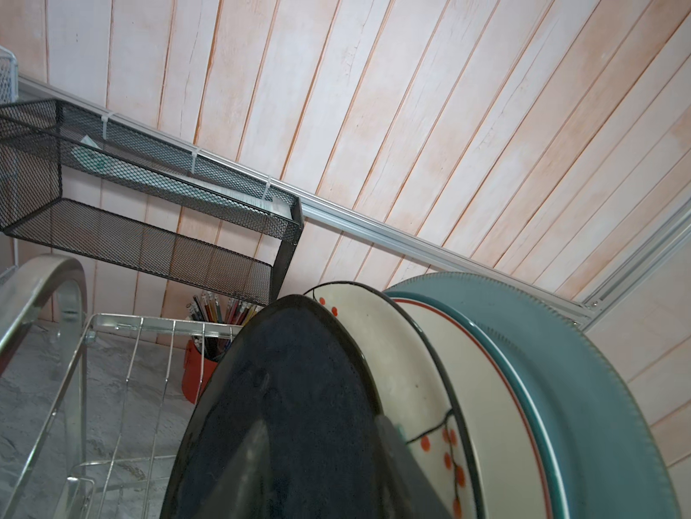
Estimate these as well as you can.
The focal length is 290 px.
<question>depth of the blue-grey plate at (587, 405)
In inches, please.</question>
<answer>about 5.8 inches</answer>
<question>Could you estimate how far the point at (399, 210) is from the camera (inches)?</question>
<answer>about 22.1 inches</answer>
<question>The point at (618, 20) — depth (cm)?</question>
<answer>about 47.7 centimetres</answer>
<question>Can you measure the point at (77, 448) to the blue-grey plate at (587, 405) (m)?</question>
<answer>about 0.372 metres</answer>
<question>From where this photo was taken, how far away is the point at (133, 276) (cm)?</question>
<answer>about 51.0 centimetres</answer>
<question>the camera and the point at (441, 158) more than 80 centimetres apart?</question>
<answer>no</answer>
